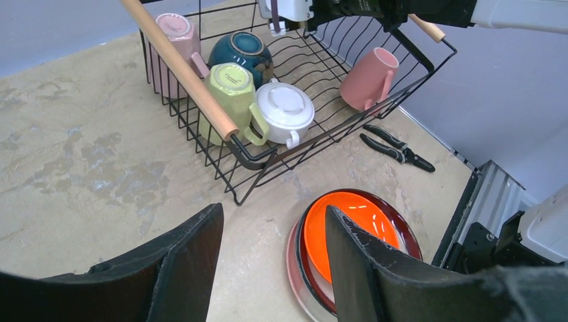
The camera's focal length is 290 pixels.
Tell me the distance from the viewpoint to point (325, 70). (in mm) 673 millimeters
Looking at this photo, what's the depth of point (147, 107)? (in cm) 48.9 centimeters
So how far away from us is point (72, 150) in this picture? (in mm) 418 millimeters
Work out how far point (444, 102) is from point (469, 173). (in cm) 17.4 centimeters
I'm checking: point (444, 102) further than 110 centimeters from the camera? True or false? false
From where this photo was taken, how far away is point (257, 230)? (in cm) 44.1 centimeters
